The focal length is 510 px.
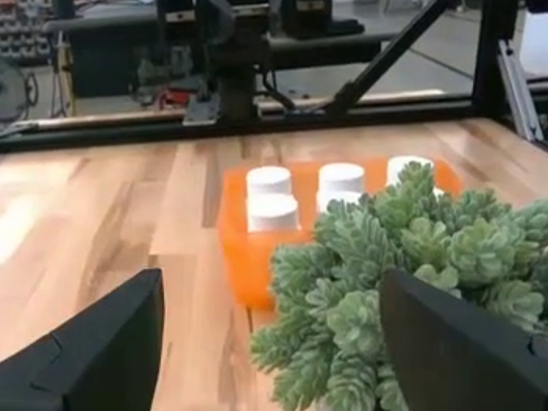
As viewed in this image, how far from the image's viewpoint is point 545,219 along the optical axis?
188mm

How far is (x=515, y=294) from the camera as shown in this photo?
0.163m

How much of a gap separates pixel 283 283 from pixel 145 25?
884 mm

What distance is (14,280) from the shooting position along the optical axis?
39.4 centimetres

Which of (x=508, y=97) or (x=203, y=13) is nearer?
(x=203, y=13)

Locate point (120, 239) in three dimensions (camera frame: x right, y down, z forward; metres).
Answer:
(-0.139, 0.031, 0.448)

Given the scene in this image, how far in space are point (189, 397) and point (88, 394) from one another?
9.35 inches

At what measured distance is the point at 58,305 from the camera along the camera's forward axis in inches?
14.33

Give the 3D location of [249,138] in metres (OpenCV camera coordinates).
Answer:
(-0.035, -0.090, 0.678)

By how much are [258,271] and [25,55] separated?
3.533m

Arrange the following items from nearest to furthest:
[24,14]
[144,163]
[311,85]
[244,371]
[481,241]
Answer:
[481,241] < [244,371] < [144,163] < [311,85] < [24,14]

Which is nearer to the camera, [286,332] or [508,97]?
[286,332]

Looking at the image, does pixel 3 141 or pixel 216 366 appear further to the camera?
pixel 3 141

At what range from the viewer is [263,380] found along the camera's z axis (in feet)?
0.970

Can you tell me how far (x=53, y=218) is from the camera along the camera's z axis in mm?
491

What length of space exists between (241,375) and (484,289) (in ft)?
0.566

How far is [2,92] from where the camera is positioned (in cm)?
314.4

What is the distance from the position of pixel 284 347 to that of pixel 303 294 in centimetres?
2.3

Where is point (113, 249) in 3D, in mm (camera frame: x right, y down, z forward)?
(-142, 38, 433)

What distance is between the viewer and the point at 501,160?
597 millimetres

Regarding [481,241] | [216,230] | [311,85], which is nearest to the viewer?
[481,241]

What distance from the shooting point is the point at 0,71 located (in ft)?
10.187

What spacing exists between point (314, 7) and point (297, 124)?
18.5cm
